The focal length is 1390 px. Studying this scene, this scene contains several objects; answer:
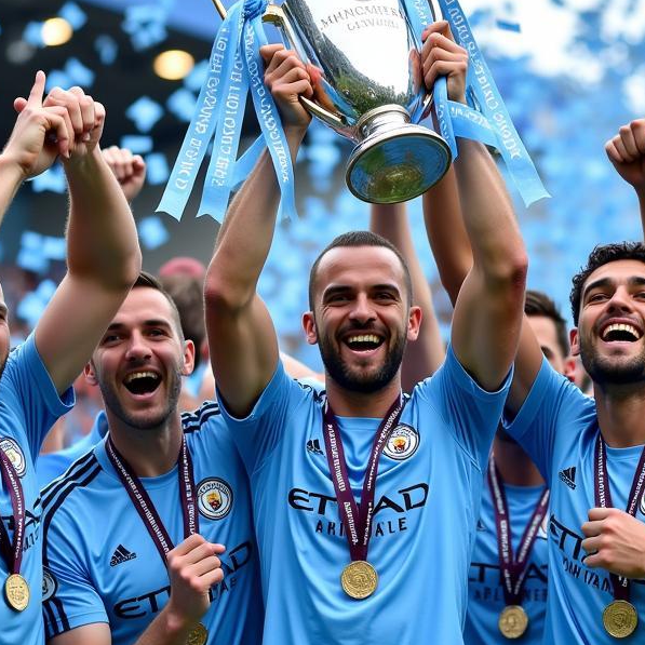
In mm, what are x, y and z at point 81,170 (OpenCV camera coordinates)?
(-630, -398, 3684)

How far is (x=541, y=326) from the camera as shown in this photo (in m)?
4.95

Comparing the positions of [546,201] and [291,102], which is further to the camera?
[546,201]

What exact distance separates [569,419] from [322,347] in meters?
0.76

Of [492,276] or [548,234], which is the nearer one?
[492,276]

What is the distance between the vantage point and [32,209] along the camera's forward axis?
18758 millimetres

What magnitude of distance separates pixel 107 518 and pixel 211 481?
309mm

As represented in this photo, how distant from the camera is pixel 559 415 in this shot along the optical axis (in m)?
4.05

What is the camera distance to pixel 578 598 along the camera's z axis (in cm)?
364

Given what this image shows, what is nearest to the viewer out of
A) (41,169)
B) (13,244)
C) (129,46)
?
(41,169)

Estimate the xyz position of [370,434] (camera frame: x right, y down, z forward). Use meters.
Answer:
(0.13, 0.31, 3.86)

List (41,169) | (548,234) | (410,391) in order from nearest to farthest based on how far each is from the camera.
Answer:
(41,169) < (410,391) < (548,234)

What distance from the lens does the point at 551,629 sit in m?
3.71

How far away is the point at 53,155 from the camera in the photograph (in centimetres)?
361

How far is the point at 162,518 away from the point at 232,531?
0.66 ft

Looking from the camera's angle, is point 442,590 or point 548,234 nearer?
point 442,590

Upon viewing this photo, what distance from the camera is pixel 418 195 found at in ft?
11.3

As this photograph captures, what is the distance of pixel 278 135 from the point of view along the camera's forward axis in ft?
11.9

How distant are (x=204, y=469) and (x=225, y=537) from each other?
8.8 inches

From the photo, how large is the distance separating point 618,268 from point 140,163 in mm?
1528

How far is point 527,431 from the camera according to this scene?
4081 mm

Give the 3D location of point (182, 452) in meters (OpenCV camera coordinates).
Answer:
(-0.41, 0.38, 4.03)

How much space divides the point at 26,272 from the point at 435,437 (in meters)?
12.1
